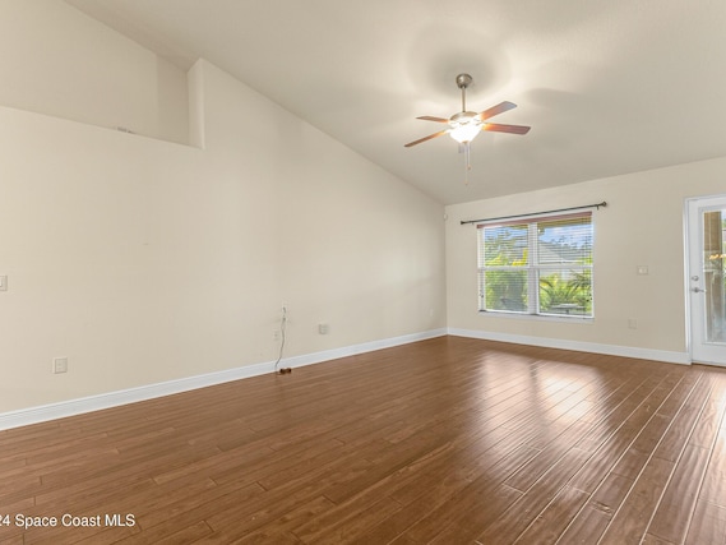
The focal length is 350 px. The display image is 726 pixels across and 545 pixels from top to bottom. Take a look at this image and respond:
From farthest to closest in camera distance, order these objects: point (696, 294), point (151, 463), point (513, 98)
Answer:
point (696, 294) → point (513, 98) → point (151, 463)

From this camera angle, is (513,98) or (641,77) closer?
(641,77)

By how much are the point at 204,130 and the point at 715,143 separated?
216 inches

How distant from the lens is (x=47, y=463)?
88.3 inches

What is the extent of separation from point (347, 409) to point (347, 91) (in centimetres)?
331

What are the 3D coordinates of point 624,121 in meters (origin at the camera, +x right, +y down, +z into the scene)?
(2.71, -1.56, 3.53)

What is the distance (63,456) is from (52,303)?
1.30m

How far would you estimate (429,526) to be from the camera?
156cm

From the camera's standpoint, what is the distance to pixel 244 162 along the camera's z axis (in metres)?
4.06

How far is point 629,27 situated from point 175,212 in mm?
4185

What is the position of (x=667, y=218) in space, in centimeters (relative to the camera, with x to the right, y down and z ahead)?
(377, -66, 419)

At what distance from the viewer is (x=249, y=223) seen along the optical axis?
407 centimetres

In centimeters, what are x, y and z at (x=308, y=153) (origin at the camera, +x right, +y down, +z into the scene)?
(-72, -156, 460)

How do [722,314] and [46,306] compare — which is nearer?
[46,306]

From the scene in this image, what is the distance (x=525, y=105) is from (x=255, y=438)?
3.92 meters

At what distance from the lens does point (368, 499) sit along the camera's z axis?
177cm

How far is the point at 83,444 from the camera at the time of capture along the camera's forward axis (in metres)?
2.49

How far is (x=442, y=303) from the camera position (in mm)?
6418

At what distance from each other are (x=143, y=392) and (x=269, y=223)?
2.15 metres

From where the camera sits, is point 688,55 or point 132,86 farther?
point 132,86

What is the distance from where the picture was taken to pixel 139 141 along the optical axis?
339 centimetres

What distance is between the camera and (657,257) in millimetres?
4279

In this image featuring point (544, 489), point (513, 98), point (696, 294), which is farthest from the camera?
point (696, 294)
